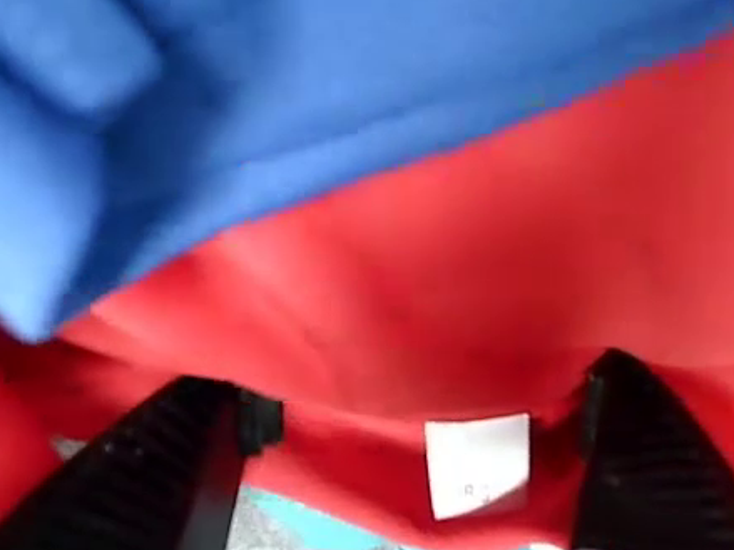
[request] Give me the range from the camera to the point at 659,360. Give it in mm.
[reply] Its depth is about 115mm.
[request] The point at 672,77 is how far from the camera (mm)?
[reply] Somewhere near 89mm.
[request] The point at 251,373 is how far from the camera (mm)?
[reply] Close to 112mm.
[request] What's the distance from my viewpoint to the point at 619,495 (mm)?
[reply] That's 93mm.
[request] Tell me the distance between the point at 619,495 and the point at 706,534. Give it in mm.
[reply] I'd say 9mm.
[request] Which has the lower depth value, the point at 131,540 or the point at 579,355?
[reply] The point at 131,540 is closer to the camera.
[request] Depth to the point at 706,534, please. Give it in mm.
[reply] Approximately 87mm.
